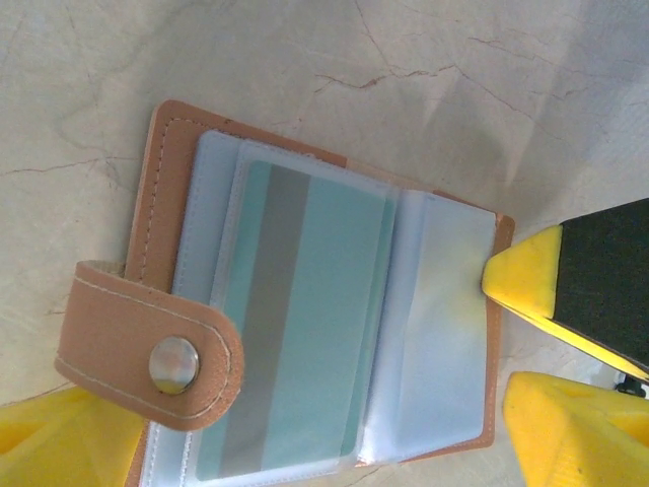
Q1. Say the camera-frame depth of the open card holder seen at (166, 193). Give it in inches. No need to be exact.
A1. 4 inches

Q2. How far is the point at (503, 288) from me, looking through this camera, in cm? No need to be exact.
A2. 15 centimeters

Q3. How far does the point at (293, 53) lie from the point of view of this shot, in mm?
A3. 120 millimeters

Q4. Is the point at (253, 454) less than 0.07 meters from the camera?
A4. no

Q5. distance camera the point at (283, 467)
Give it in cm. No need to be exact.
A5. 12 centimeters

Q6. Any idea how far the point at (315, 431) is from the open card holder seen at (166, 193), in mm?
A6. 82 millimeters

